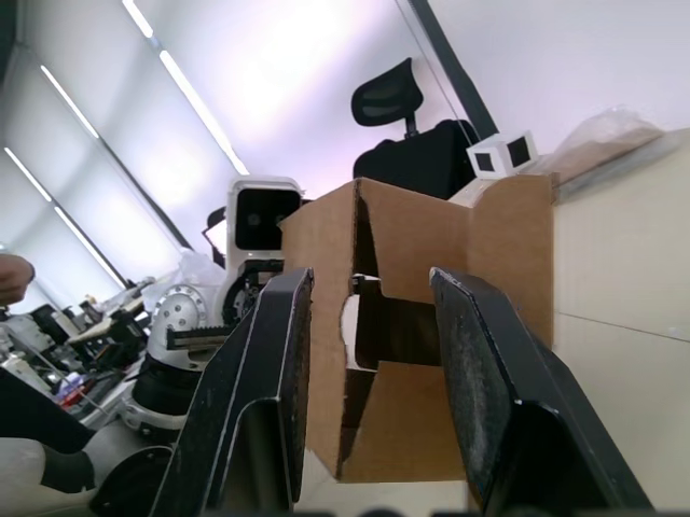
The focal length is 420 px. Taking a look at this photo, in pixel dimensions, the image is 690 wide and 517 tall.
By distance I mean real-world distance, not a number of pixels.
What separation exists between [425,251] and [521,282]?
25 millimetres

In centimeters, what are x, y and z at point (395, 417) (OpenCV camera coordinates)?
(1.2, 3.8, 10.2)

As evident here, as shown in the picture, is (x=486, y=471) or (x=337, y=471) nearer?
(x=486, y=471)

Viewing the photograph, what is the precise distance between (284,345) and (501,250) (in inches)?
2.57

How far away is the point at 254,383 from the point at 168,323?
290 millimetres

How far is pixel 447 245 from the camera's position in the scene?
110 millimetres

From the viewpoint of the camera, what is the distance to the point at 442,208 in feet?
0.361

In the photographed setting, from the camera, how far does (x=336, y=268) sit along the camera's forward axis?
11.6cm

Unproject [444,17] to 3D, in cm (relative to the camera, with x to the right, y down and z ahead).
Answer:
(25.6, -60.8, 106.4)

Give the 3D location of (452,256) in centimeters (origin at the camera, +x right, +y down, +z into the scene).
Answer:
(2.8, 0.0, 11.1)

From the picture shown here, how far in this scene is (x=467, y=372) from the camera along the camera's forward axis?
74 millimetres

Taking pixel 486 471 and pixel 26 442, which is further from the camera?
pixel 26 442

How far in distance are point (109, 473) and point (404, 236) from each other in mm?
332

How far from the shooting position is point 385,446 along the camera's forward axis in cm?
10.0

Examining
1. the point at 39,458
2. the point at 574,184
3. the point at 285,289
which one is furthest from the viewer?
the point at 574,184

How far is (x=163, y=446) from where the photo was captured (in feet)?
1.073

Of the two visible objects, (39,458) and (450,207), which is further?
(39,458)

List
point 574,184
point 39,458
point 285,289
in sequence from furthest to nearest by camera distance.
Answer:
point 574,184
point 39,458
point 285,289

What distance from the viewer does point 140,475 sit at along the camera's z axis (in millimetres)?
319

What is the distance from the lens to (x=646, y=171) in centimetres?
52.6

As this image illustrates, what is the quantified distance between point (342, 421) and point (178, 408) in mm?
280

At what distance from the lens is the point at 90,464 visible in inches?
12.89

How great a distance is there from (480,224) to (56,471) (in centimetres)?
35.3
